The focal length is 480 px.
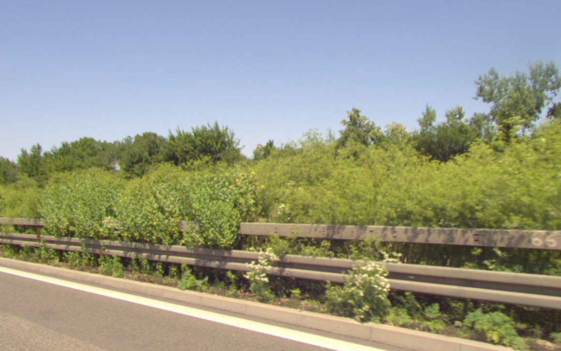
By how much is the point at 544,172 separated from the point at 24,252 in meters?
15.0

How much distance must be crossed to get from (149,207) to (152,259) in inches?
37.1

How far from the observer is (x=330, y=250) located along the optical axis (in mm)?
6745

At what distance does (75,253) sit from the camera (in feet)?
36.5

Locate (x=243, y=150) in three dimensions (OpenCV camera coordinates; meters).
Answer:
(-3.95, -2.59, 52.56)

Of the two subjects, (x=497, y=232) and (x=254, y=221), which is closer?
(x=497, y=232)

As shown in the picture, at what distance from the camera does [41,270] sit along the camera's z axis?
36.2 ft

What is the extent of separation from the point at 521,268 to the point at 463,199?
40.8 inches

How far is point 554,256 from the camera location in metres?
4.97

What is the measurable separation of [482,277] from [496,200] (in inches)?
33.2

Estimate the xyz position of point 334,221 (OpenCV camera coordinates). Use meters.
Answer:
(0.76, 0.63, 6.79)

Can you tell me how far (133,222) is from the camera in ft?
30.4

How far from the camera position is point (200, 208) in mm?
7984

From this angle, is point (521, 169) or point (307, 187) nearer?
point (521, 169)

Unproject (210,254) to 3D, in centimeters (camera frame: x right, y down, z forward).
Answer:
(-113, 125, 776)

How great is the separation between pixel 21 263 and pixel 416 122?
1131 inches

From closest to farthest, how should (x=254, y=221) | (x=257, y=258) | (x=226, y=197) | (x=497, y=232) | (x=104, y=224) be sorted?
(x=497, y=232) → (x=257, y=258) → (x=254, y=221) → (x=226, y=197) → (x=104, y=224)

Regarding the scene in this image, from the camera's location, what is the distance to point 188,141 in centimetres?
5118

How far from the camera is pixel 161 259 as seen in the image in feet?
28.6

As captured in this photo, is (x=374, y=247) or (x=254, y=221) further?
(x=254, y=221)

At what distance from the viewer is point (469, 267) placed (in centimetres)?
547

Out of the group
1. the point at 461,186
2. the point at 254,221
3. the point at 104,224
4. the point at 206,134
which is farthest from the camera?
the point at 206,134

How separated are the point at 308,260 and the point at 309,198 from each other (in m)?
0.97
